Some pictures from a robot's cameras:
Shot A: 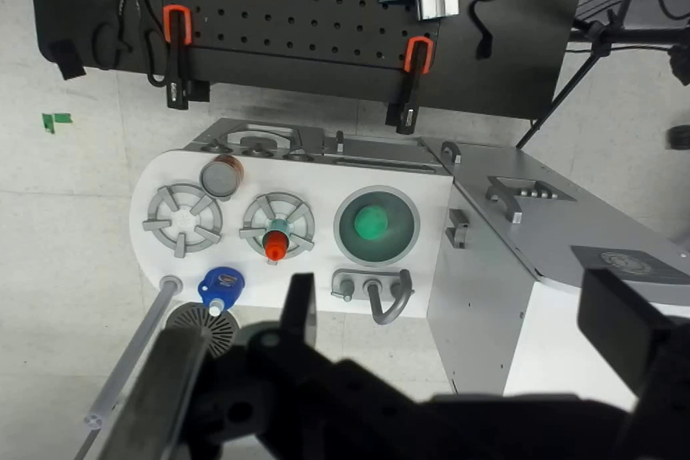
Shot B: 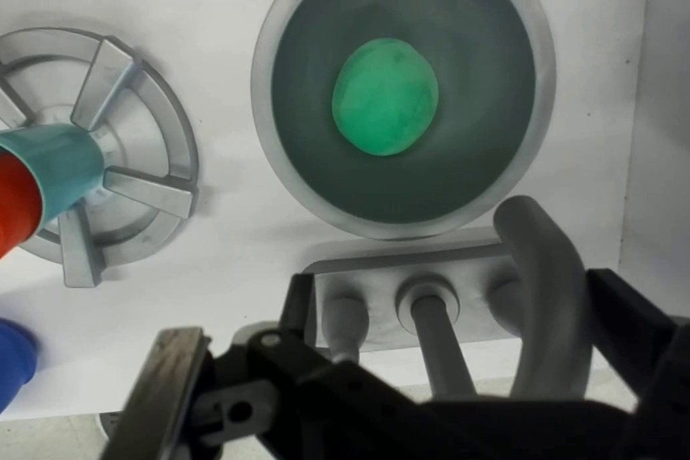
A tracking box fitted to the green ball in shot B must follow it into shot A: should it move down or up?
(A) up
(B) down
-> B
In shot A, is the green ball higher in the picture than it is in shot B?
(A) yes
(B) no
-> B
